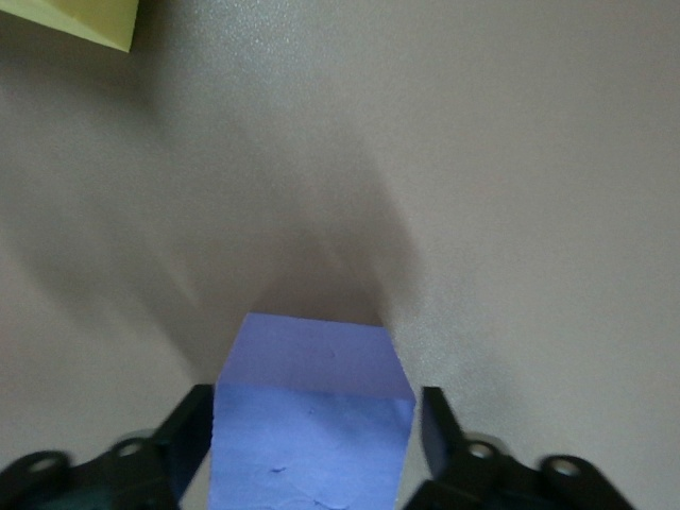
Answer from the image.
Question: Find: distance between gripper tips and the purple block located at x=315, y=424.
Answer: ~46 millimetres

